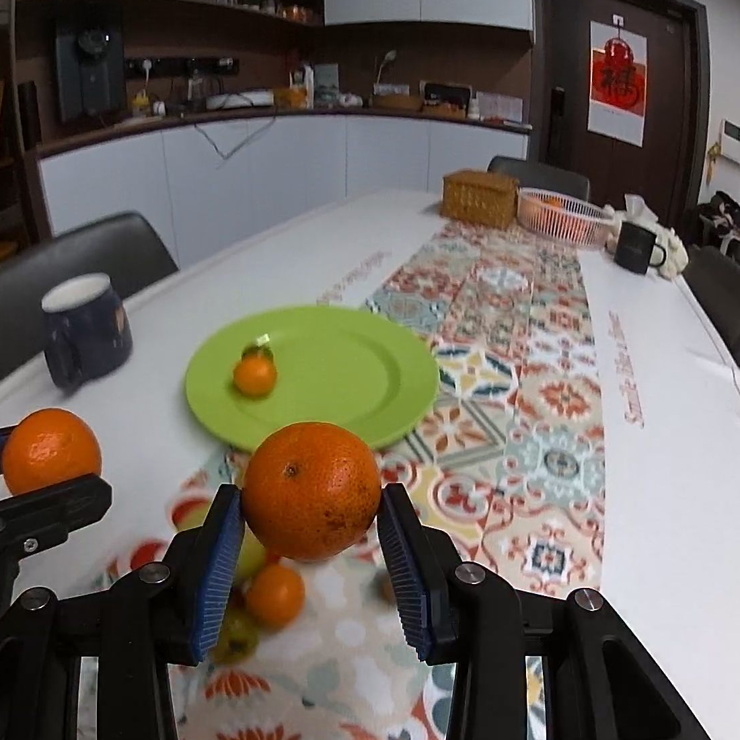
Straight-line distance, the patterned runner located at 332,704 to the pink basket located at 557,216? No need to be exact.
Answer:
That's roughly 95 centimeters.
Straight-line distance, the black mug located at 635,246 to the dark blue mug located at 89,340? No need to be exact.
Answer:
That's roughly 95 centimeters.
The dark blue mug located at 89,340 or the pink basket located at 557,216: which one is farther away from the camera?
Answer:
The pink basket is the farther one.
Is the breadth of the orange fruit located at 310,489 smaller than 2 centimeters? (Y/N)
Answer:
N.
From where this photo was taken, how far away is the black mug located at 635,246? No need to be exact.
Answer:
63 centimeters, roughly.
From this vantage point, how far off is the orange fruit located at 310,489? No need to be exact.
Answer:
Maybe 11 centimeters.
